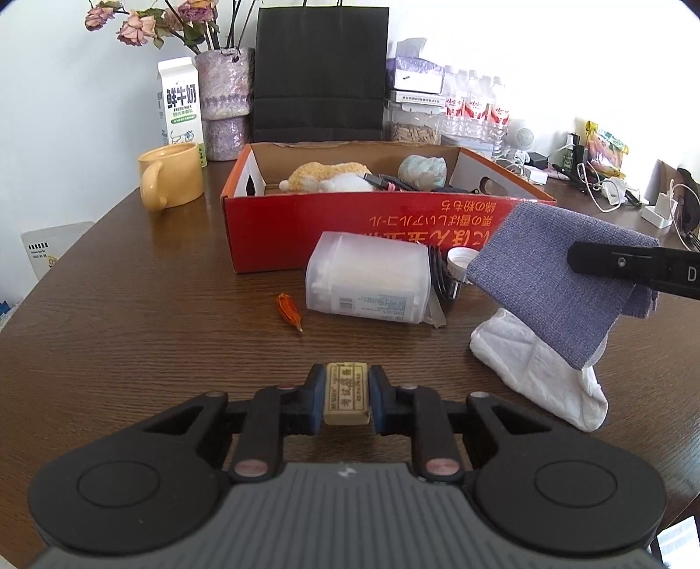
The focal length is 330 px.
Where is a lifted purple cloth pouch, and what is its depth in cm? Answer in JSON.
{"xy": [556, 280], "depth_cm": 16.1}
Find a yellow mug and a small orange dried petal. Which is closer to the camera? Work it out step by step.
Yellow mug: pixel (171, 180), depth ≈ 37.7 cm
Small orange dried petal: pixel (289, 310), depth ≈ 22.4 cm
Depths: 22.4 < 37.7
Closer to the camera: small orange dried petal
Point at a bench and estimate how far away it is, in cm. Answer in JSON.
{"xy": [145, 333], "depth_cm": 21.1}
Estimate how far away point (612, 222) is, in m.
0.48
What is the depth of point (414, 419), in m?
0.08
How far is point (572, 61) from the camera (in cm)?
55.0
